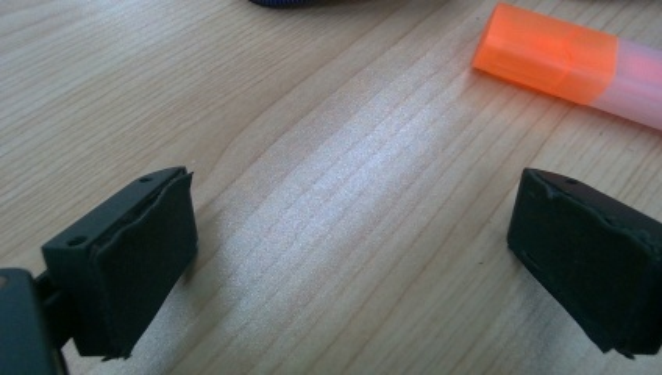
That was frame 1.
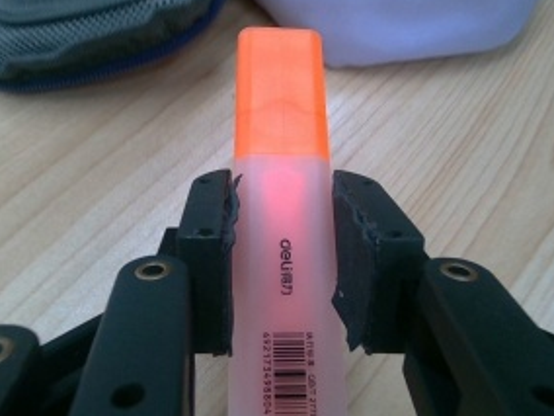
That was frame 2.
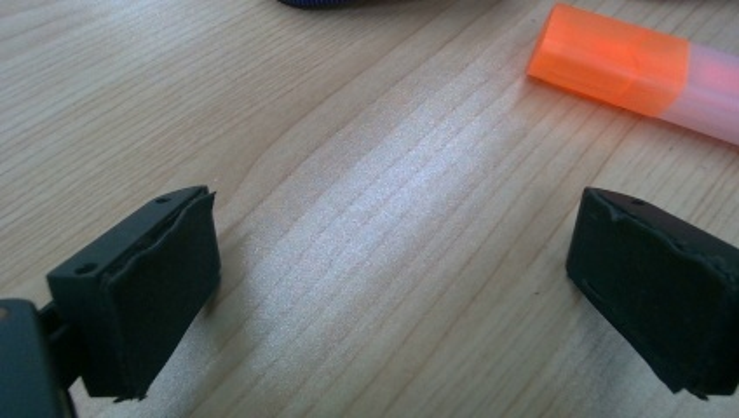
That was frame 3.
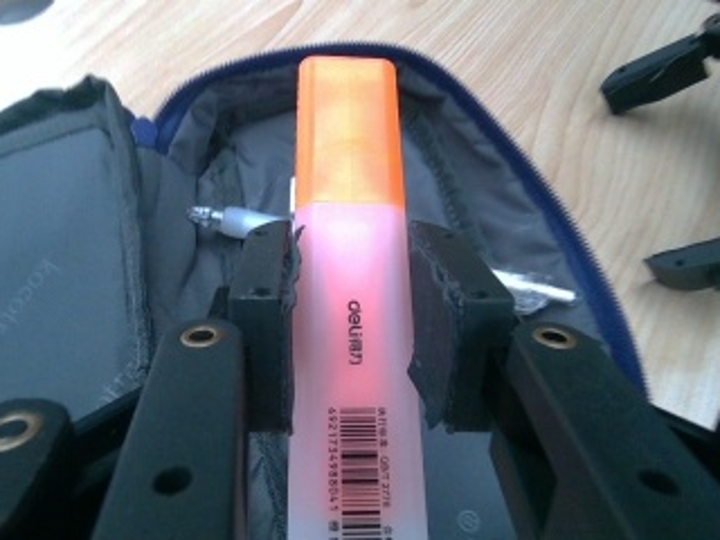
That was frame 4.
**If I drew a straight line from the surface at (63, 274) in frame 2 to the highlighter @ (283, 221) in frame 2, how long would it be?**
around 7.9 cm

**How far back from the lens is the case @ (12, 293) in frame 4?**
around 15.5 cm

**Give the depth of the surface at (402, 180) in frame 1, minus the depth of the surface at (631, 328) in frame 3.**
3.4 cm

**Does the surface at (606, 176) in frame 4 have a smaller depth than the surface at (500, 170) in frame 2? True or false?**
false

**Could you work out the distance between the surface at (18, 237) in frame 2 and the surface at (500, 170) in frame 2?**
around 16.7 cm

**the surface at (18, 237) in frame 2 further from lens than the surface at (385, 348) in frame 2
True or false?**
true

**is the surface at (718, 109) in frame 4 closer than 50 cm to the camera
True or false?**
true

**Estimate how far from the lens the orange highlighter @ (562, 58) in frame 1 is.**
around 10.7 cm

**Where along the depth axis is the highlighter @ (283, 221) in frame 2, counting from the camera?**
around 9.0 cm

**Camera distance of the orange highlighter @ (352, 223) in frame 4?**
around 9.5 cm

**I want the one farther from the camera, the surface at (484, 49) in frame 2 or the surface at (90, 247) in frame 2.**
the surface at (484, 49) in frame 2

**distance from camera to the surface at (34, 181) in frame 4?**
around 17.0 cm

